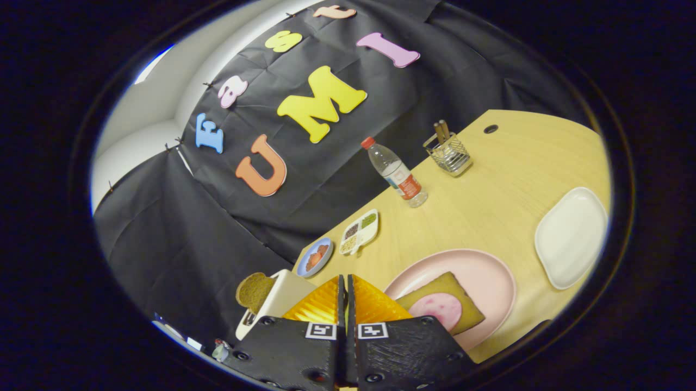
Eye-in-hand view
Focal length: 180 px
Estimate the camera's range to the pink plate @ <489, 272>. 6.1 inches
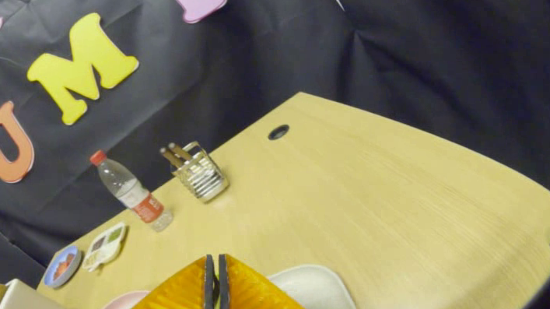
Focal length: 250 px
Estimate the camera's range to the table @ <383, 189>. 12.1 inches
